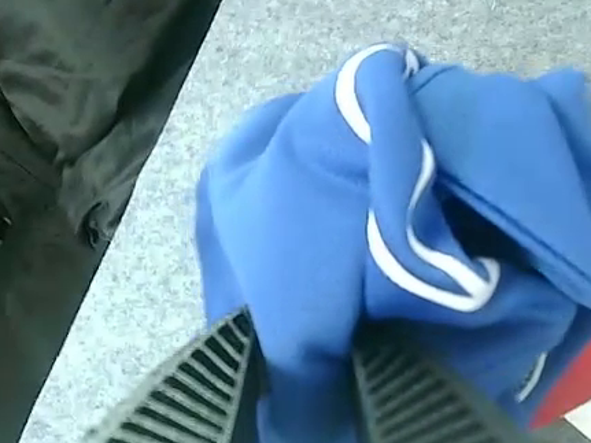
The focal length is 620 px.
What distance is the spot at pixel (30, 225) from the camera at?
Looking through the camera, the spot at pixel (30, 225) is about 99.6 centimeters away.
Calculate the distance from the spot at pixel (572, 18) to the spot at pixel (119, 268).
A straight line from the spot at pixel (572, 18) to the spot at pixel (119, 268) would be 34.5 centimeters long.
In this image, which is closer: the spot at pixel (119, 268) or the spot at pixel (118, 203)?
Comparing the spot at pixel (119, 268) and the spot at pixel (118, 203), the smaller distance from the camera belongs to the spot at pixel (119, 268).
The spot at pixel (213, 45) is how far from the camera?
The spot at pixel (213, 45) appears at a camera distance of 48.4 centimeters.
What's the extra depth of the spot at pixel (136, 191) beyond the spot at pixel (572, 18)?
The range offset of the spot at pixel (136, 191) beyond the spot at pixel (572, 18) is 11.2 centimeters.
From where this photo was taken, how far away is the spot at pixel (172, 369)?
The depth of the spot at pixel (172, 369) is 10.8 centimeters.
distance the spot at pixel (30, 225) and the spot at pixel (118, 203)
A straight line from the spot at pixel (30, 225) to the spot at pixel (118, 203) would be 50.6 centimeters long.
